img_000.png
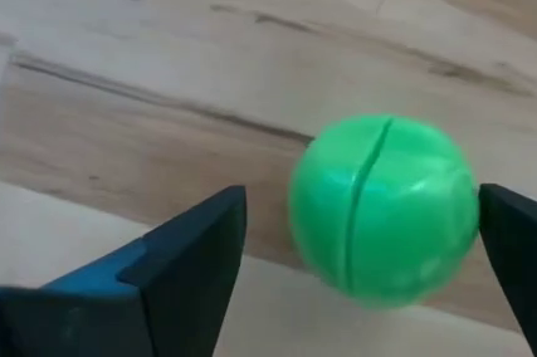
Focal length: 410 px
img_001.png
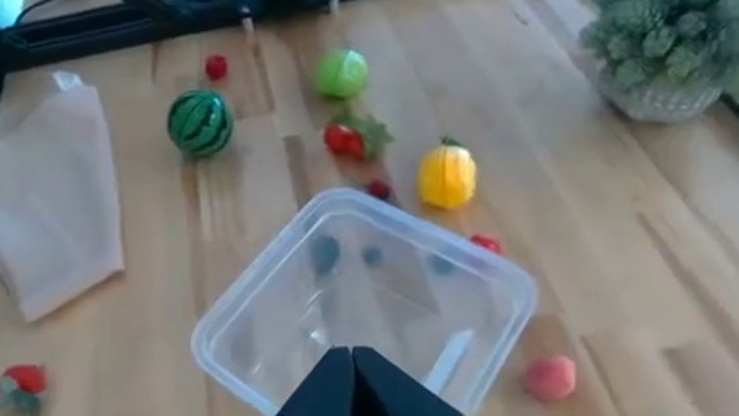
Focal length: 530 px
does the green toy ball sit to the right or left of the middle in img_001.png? left
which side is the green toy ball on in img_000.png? right
